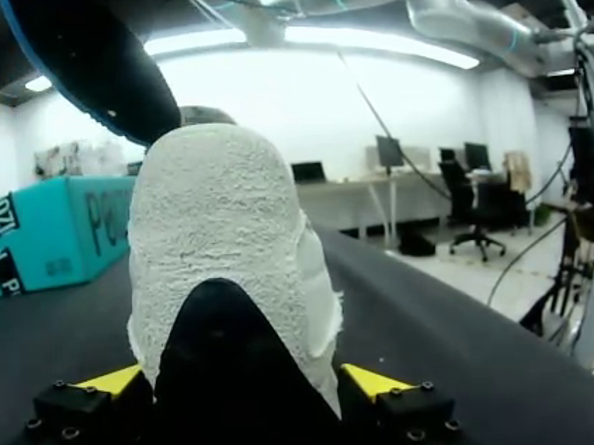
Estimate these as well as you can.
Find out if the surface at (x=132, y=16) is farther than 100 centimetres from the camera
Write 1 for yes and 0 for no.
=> 1
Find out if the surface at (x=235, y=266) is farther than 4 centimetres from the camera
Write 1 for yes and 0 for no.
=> 1
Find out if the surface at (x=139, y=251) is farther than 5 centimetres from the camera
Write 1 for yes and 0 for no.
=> 1
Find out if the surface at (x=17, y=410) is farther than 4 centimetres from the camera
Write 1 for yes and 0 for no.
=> 1
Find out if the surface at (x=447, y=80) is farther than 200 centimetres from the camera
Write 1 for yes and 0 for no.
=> 1
